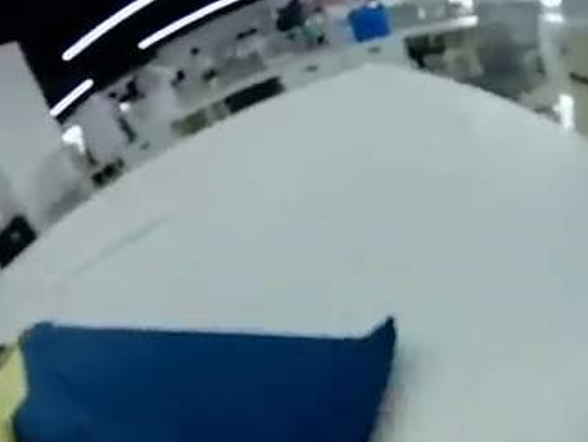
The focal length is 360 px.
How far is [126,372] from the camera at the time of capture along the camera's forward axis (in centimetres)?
21.6

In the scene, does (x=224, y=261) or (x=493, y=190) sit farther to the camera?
(x=224, y=261)

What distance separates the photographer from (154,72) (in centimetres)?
391.7

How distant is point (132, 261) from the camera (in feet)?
1.274

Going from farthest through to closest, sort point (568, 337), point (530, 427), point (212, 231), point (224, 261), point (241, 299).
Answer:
point (212, 231), point (224, 261), point (241, 299), point (568, 337), point (530, 427)

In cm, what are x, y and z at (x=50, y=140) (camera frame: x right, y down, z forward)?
(-222.0, -87.7, 268.4)

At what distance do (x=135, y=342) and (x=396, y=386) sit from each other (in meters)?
0.198

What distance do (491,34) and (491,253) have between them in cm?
242.2

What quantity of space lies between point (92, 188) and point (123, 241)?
2745 mm

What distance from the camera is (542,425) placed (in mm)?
91

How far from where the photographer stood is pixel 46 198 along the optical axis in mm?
2463

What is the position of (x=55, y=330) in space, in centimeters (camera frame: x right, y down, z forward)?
(-27.6, 10.3, 32.8)

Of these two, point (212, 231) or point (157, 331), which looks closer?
point (157, 331)

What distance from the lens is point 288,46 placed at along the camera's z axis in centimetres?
541.6

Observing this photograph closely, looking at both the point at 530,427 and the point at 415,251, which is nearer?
the point at 530,427

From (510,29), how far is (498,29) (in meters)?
0.089

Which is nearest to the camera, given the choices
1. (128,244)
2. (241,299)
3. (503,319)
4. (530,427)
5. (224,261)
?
(530,427)

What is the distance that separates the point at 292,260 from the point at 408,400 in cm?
13.7

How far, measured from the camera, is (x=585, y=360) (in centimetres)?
10.3

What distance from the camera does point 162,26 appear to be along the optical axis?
5413mm

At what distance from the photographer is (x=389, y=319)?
16.2 cm

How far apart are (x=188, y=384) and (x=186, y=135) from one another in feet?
8.280

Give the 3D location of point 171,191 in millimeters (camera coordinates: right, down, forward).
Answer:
(-201, -54, 565)
